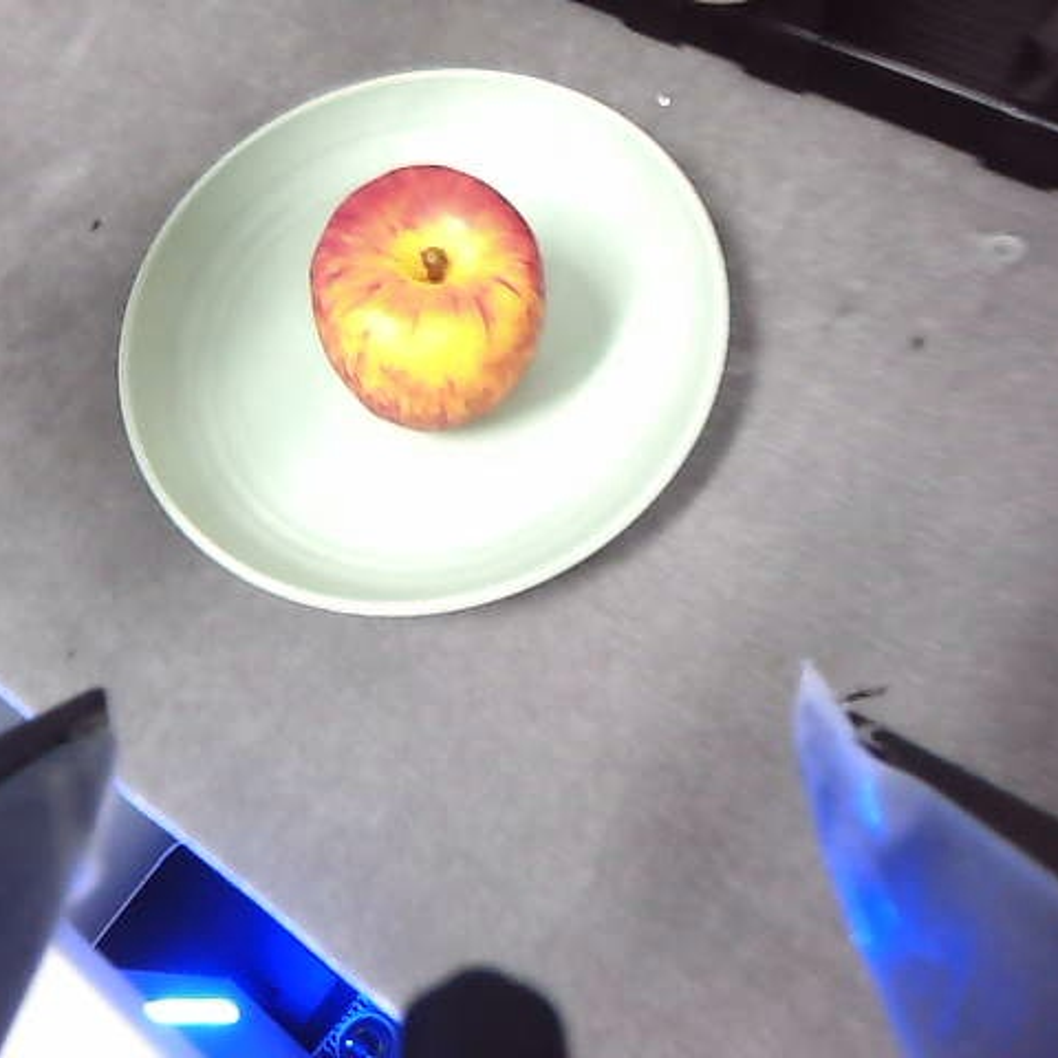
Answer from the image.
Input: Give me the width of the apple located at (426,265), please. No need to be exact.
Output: About 0.07m, judging by the image.
